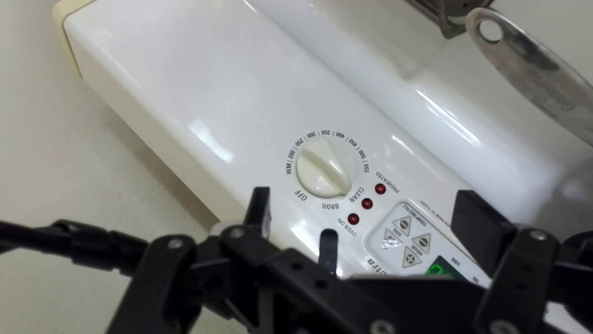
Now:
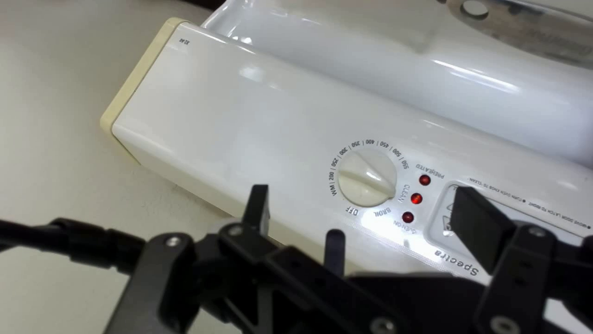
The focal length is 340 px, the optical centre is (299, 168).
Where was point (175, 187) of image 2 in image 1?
[111, 124]
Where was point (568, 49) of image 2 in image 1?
[554, 101]
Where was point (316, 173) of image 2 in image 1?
[277, 147]
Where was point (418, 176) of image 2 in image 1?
[375, 183]
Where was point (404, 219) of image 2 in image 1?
[349, 220]
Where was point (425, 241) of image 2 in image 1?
[363, 247]
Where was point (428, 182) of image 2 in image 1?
[382, 191]
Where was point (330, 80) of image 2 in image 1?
[320, 64]
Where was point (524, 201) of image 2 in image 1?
hidden
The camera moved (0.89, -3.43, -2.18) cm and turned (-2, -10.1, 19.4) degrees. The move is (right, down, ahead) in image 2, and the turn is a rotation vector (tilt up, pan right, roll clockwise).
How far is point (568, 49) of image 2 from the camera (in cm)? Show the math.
Match in image 1: (554, 101)
Lens distortion: small
With the camera's turn undone = (554, 101) rotated by (2, 10.1, -19.4) degrees = (618, -30)
Shift in y = -30 - 49 = -79 px
Pixels from centre = -30 - 168 = -198 px
Depth = (focal length × move down - pixels from centre × move ahead) / shift = (340 × (-3.43) - (-198) × (-2.18)) / (-79) = (-1166.2 - 431.64) / (-79) = -1597.84 / (-79) = 20.2 cm
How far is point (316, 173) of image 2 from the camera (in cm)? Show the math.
Match in image 1: (277, 147)
Lens distortion: small
With the camera's turn undone = (277, 147) rotated by (2, 10.1, -19.4) degrees = (328, 134)
Shift in y = 134 - 173 = -39 px
Pixels from centre = 134 - 168 = -34 px
Depth = (focal length × move down - pixels from centre × move ahead) / shift = (340 × (-3.43) - (-34) × (-2.18)) / (-39) = (-1166.2 - 74.12) / (-39) = -1240.32 / (-39) = 31.8 cm
